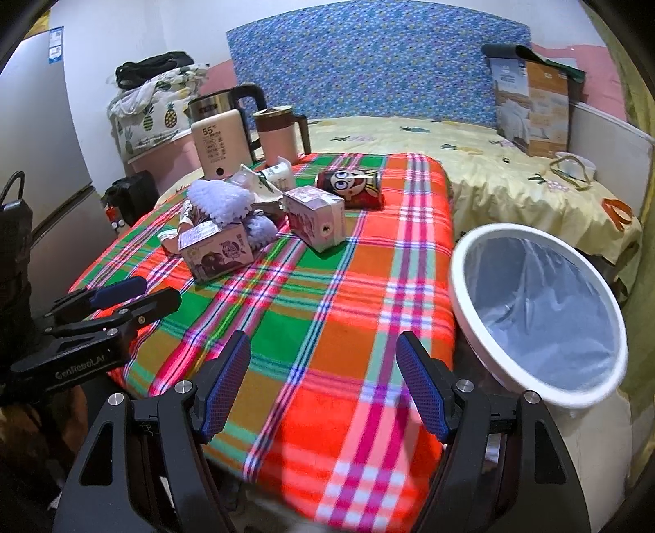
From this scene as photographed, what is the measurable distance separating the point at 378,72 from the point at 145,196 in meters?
1.450

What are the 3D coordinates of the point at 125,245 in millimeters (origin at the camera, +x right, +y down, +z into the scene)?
(-367, -50, 373)

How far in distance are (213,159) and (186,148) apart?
736 mm

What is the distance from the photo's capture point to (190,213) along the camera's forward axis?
0.311 m

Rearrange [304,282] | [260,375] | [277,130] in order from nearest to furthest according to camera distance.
[260,375] → [304,282] → [277,130]

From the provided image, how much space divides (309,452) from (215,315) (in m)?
0.149

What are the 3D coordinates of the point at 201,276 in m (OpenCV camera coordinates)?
(-0.126, 0.004, 0.251)

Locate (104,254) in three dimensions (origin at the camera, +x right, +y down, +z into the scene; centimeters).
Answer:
(-43.5, -3.6, 37.1)

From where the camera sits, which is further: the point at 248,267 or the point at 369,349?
the point at 248,267

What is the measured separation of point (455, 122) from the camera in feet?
3.803

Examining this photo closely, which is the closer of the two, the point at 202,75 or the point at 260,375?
the point at 260,375

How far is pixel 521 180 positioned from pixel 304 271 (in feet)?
2.402

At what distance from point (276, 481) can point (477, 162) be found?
2.950ft

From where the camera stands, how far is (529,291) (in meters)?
0.270

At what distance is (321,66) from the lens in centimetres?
115.2

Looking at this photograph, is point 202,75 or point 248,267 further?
point 202,75

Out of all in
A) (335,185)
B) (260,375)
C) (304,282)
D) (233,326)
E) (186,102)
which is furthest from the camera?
(186,102)

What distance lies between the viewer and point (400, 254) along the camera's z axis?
9.81 inches

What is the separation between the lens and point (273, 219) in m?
0.330

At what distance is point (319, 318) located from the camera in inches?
8.05

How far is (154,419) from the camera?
0.061m

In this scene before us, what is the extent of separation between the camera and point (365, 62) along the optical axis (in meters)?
1.075

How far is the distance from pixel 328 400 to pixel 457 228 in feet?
2.083
